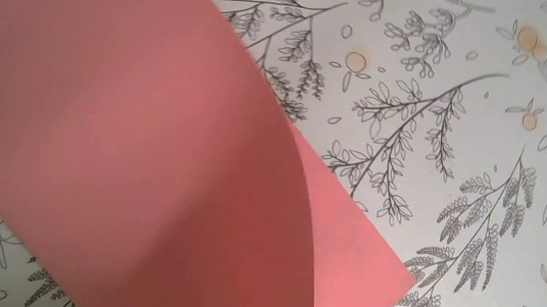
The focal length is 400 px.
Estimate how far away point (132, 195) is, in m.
0.14
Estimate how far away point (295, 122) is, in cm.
15.7
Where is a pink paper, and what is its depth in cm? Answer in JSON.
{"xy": [137, 154], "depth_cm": 13.8}
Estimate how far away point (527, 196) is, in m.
0.18
